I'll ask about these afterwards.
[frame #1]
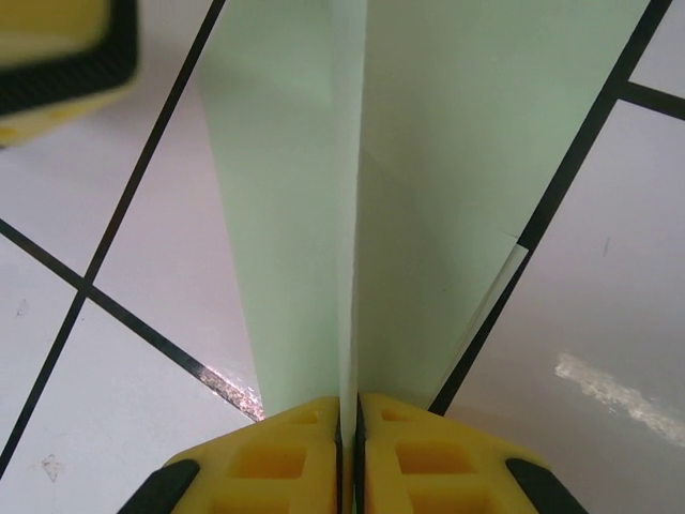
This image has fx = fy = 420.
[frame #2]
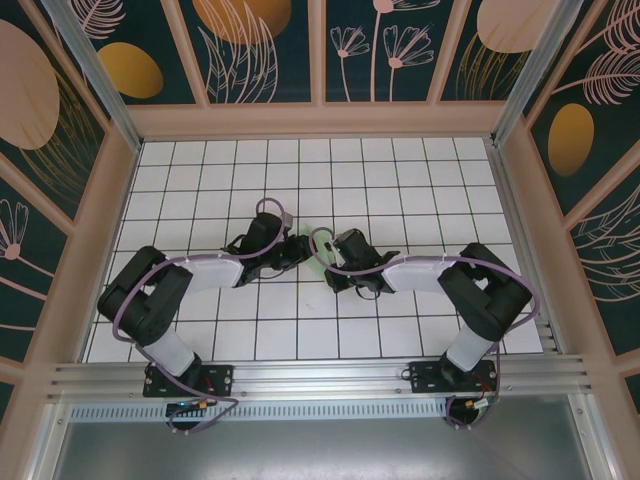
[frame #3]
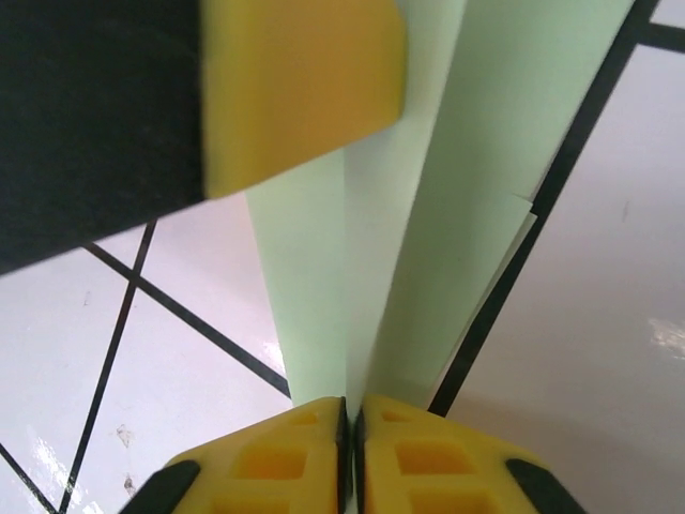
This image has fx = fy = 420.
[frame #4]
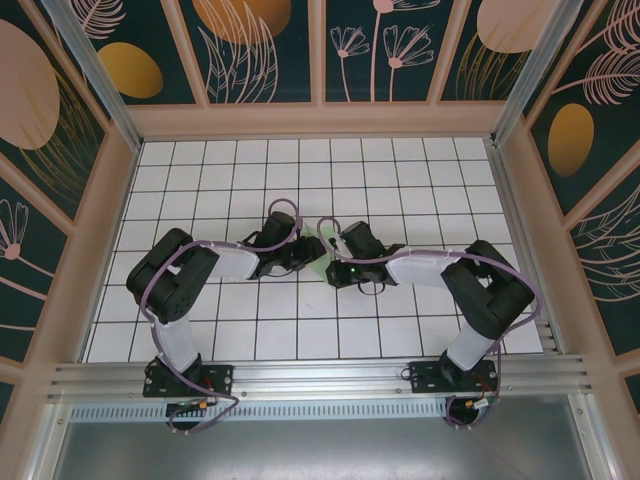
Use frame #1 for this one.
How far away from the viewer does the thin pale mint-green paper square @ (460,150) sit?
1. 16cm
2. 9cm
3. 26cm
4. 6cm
2

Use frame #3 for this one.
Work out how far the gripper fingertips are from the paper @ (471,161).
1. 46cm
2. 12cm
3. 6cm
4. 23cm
3

